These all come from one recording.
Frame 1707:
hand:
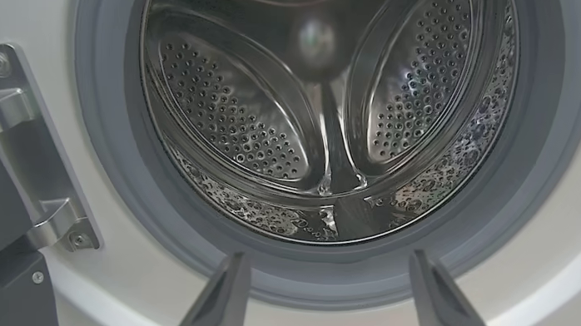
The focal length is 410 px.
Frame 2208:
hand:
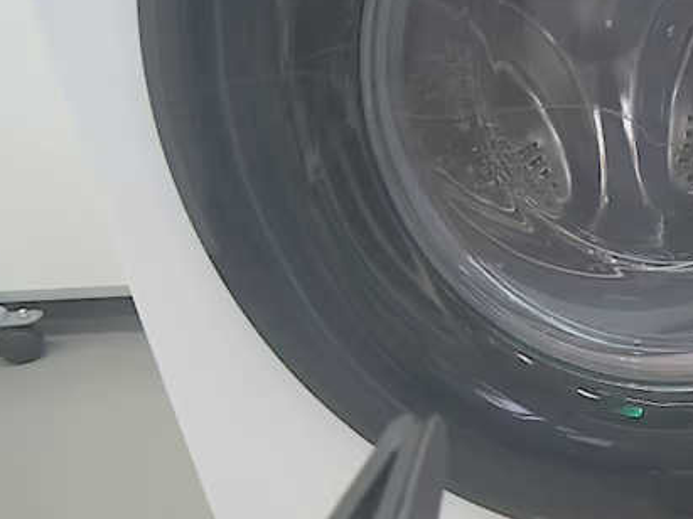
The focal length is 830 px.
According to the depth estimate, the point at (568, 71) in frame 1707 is 252 millimetres from the camera.
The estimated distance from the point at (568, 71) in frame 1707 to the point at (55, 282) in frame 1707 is 390 millimetres.
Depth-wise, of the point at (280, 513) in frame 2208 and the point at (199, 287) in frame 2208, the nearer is the point at (199, 287) in frame 2208.
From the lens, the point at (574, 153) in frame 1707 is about 281 millimetres away.
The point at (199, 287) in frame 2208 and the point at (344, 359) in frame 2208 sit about 102 millimetres from each other.
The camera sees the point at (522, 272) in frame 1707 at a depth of 324 millimetres.
